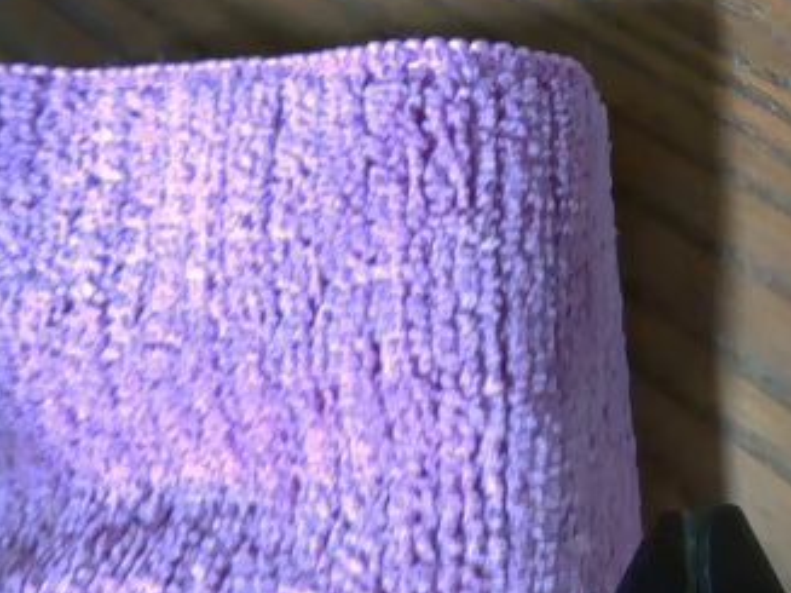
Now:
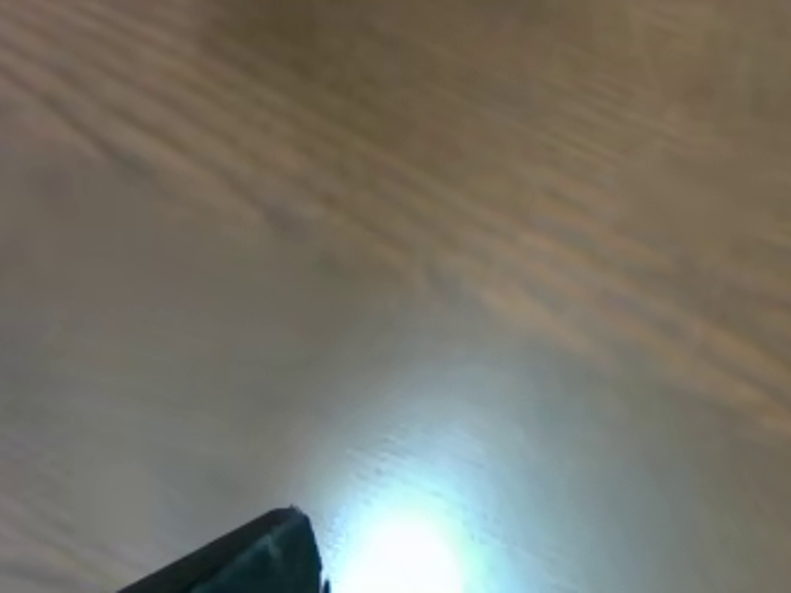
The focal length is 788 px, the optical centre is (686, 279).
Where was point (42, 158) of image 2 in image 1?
out of view
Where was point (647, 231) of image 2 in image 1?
out of view
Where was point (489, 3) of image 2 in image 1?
out of view
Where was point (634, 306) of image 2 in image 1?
out of view
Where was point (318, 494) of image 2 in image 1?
out of view
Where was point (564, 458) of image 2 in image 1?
out of view
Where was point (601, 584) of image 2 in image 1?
out of view
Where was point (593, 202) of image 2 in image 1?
out of view
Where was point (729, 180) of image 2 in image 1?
out of view
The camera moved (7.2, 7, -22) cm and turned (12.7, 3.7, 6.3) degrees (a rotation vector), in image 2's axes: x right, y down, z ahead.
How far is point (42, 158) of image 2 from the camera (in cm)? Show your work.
Match in image 1: out of view, so can't triangulate
Estimated depth ~ 37.5 cm
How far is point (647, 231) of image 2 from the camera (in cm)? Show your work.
Match in image 1: out of view, so can't triangulate
Estimated depth ~ 35.7 cm
